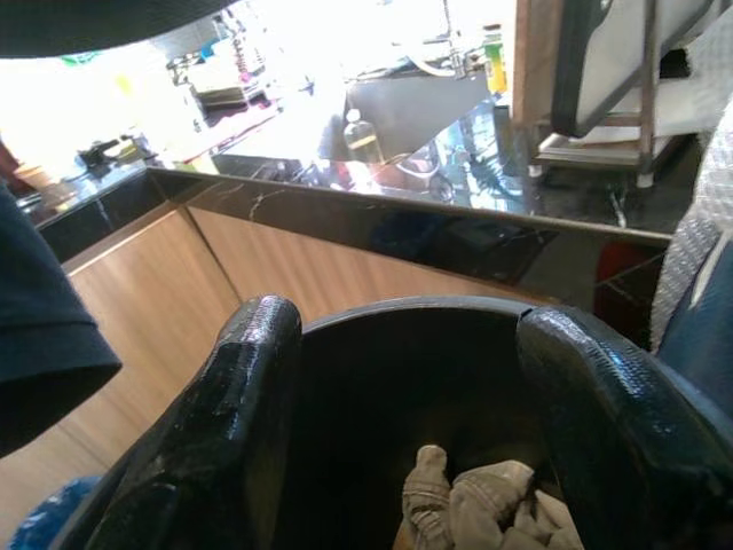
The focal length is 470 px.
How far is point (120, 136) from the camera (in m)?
1.324
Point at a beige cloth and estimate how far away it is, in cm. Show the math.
Pixel: (470, 504)
Edge pixels: (402, 497), (554, 497)
Size in the image = 554 - 402 = 152 px
Real size: about 10.1 cm
Depth = focal length * real size / size in the image = 470 * 10.1 / 152 = 31.2 cm
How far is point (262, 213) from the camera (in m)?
0.892
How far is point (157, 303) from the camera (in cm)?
117.9
